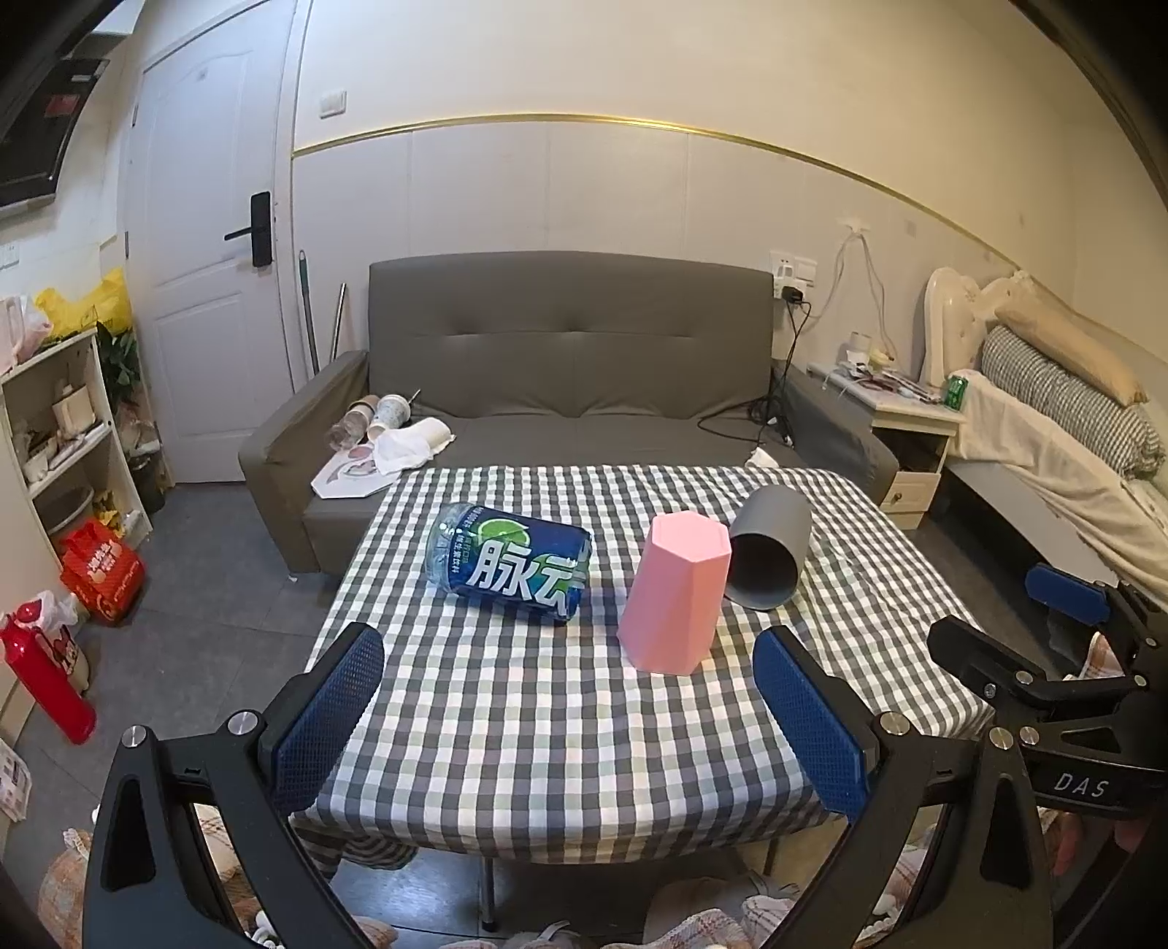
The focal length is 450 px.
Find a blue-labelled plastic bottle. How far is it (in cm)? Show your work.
Pixel: (510, 560)
Endpoints: (498, 600), (517, 515)
Apparent span = sqrt((517 - 498)**2 + (600 - 515)**2) = 87 px
Physical span ~ 6.2 cm
Depth = focal length * physical span / apparent span = 450 * 6.2 / 87 = 32.1 cm
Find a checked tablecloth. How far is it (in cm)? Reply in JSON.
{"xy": [554, 722], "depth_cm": 24.9}
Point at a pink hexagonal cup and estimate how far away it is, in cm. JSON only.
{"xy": [674, 590], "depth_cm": 24.9}
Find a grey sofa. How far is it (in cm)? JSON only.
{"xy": [570, 394], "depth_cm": 120.0}
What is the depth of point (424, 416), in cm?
116.9
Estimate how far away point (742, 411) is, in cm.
122.9
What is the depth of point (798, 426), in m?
1.085
